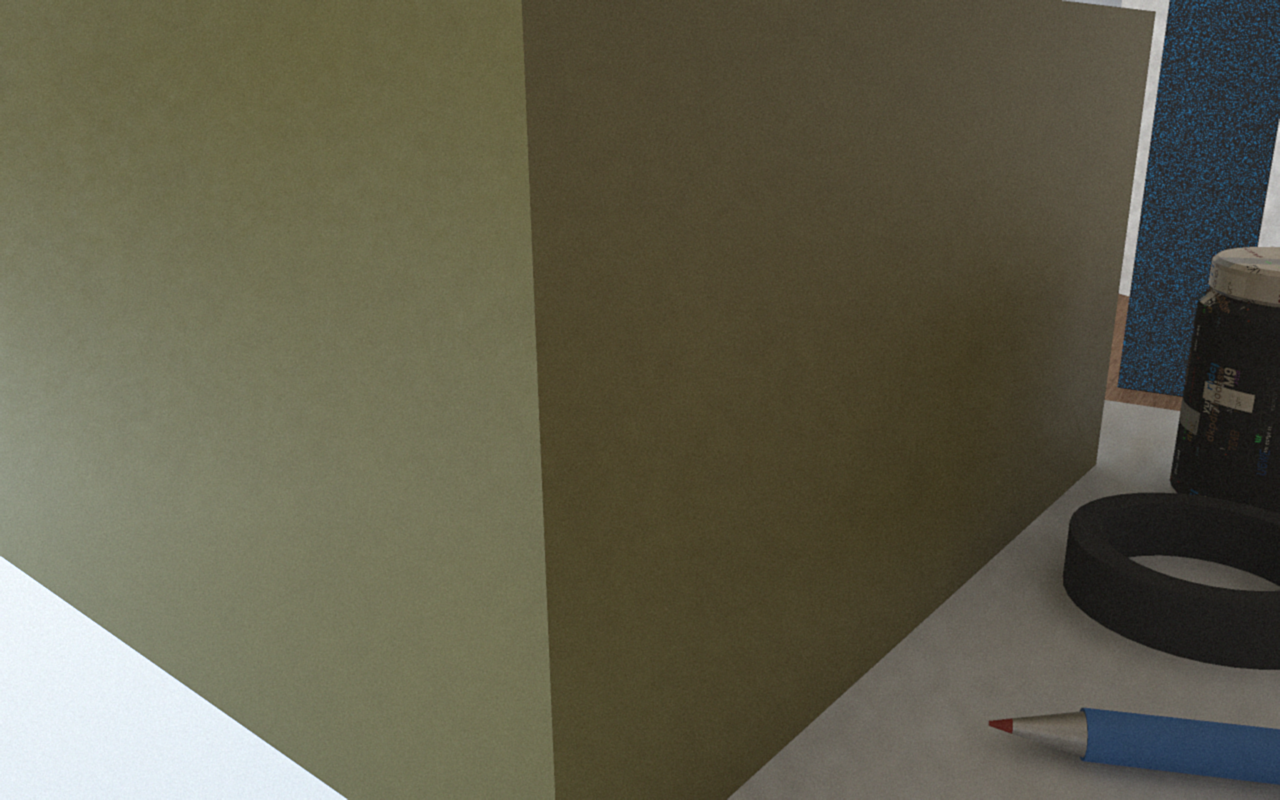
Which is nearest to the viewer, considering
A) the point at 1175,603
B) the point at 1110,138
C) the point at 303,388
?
the point at 303,388

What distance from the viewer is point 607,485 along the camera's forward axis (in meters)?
0.226

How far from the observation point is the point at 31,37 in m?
0.308

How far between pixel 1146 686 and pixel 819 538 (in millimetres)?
133

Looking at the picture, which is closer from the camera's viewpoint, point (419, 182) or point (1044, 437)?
point (419, 182)

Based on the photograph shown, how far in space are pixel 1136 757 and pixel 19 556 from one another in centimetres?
42.4

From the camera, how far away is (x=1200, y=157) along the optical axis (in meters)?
2.666

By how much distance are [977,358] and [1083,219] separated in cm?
11.2

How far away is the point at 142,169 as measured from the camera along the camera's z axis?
284 millimetres

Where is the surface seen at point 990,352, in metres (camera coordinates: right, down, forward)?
(0.132, -0.018, 0.390)

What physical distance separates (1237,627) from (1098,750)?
0.089 metres

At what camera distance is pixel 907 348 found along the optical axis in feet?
1.091

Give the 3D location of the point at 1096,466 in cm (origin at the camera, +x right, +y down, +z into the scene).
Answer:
(23.5, 3.4, 53.6)

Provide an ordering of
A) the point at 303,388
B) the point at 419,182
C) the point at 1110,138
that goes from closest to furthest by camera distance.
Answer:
the point at 419,182 < the point at 303,388 < the point at 1110,138

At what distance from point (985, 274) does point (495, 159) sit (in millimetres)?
232

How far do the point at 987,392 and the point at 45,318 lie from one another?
0.338 meters

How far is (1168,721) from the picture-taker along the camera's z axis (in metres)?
0.303

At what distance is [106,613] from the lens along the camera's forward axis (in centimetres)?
38.4

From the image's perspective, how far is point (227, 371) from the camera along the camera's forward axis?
28.1cm

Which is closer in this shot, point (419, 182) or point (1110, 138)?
point (419, 182)

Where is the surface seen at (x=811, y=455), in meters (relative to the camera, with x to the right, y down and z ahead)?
(0.049, 0.016, 0.296)

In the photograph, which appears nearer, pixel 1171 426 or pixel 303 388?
pixel 303 388

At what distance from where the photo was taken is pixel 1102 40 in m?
0.422
